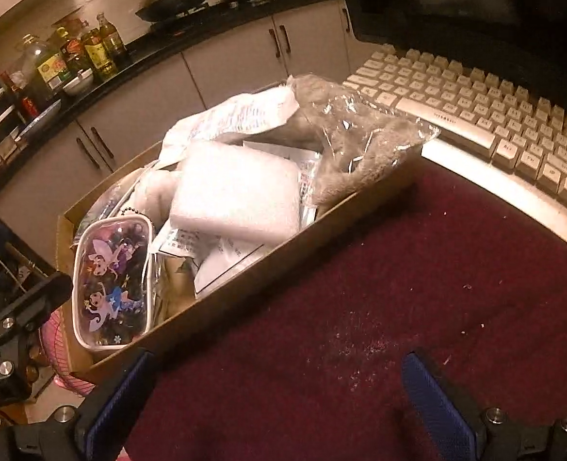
direct distance the surface at column 180, row 113–the surface at column 422, row 39 = 82.8cm
lens-to-foam block distance = 19.4cm
depth at the surface at column 386, row 236 = 20.7cm
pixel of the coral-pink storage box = no coral-pink storage box in this image
the pouch located at column 109, row 284 distance from lens = 18.0cm
measured depth of the box located at column 235, row 284 = 17.1cm
